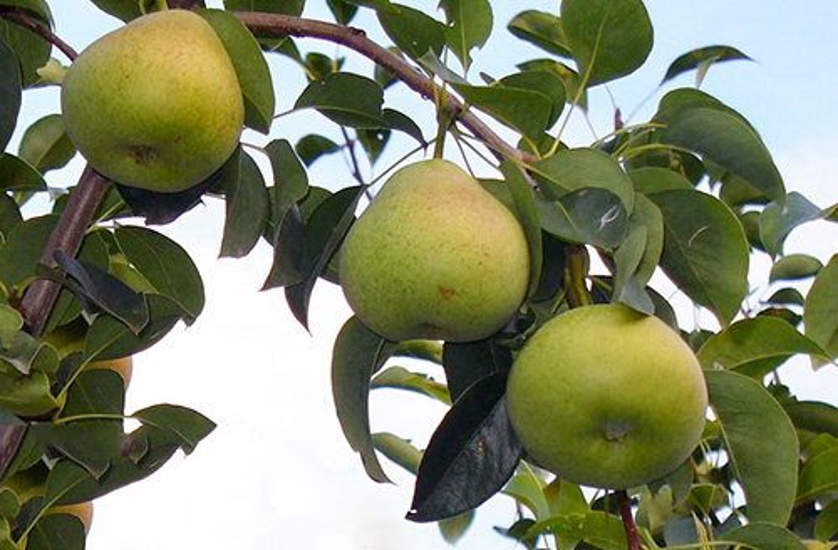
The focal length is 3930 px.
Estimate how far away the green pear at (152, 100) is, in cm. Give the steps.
Edge pixels: (60, 100), (244, 100)
True size: about 7.1 cm
Size in the image = 244 - 60 = 184 px
Distance from the camera = focal length * true size / size in the image = 3930 * 7.1 / 184 = 151.6 cm
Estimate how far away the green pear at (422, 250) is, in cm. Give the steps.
Edge pixels: (339, 252), (529, 252)
True size: about 7.2 cm
Size in the image = 529 - 339 = 190 px
Distance from the camera = focal length * true size / size in the image = 3930 * 7.2 / 190 = 148.9 cm
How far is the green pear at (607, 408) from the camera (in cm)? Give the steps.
Edge pixels: (505, 396), (708, 396)
True size: about 7.7 cm
Size in the image = 708 - 505 = 203 px
Distance from the camera = focal length * true size / size in the image = 3930 * 7.7 / 203 = 149.1 cm
